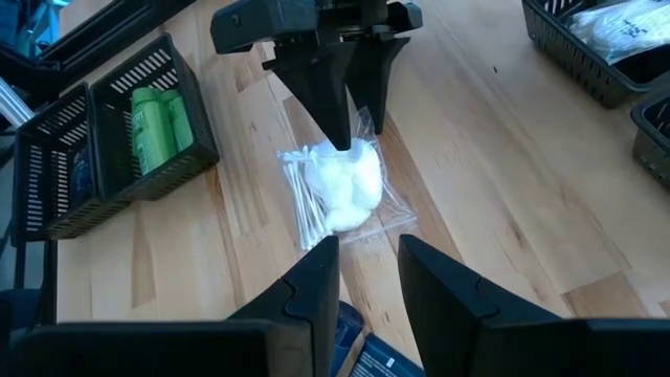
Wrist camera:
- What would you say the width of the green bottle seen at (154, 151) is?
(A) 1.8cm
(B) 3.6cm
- B
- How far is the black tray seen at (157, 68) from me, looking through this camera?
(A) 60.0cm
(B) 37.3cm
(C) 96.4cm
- B
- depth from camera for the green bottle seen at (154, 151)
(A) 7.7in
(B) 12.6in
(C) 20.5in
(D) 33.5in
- B
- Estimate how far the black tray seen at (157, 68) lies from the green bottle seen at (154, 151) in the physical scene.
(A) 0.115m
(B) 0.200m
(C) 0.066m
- A
